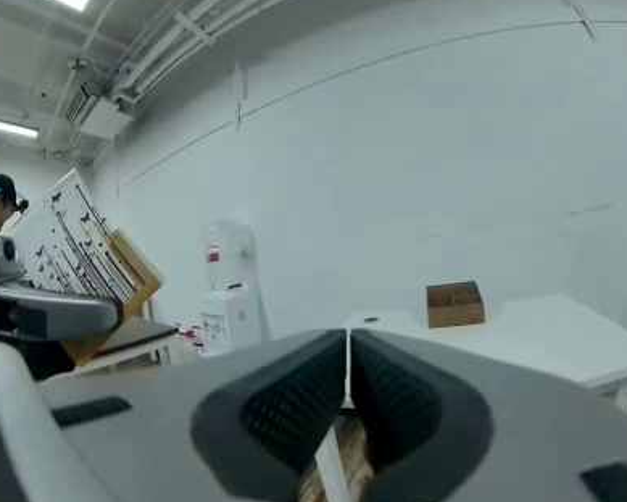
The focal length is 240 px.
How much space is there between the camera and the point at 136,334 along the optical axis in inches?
39.34

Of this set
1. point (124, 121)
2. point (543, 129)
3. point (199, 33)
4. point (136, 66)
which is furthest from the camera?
point (124, 121)

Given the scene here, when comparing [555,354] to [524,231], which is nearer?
[555,354]

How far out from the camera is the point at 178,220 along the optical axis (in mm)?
2086

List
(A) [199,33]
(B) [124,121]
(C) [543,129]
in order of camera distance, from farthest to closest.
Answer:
(B) [124,121], (A) [199,33], (C) [543,129]

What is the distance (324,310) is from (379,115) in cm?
113.2

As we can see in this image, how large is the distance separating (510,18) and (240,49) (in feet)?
6.80

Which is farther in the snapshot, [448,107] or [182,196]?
[182,196]

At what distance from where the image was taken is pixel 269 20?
152.0 cm

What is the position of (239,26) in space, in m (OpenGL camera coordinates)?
(-0.779, 2.064, -1.707)

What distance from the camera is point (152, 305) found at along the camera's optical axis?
7.970 ft

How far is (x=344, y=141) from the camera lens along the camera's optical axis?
1.26m

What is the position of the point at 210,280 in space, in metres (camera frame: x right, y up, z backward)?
(-0.649, -0.192, -1.517)

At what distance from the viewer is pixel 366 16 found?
1123 millimetres

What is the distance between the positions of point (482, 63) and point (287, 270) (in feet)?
5.30

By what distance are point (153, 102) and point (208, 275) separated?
2.53 meters

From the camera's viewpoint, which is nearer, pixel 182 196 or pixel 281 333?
pixel 281 333

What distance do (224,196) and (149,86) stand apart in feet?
4.87

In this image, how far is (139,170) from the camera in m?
2.55

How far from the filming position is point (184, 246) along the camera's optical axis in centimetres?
204.1

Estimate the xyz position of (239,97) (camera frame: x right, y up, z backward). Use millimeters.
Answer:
(-615, 1175, -1663)

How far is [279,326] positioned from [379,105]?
1.46 meters

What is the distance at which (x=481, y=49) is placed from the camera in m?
0.83
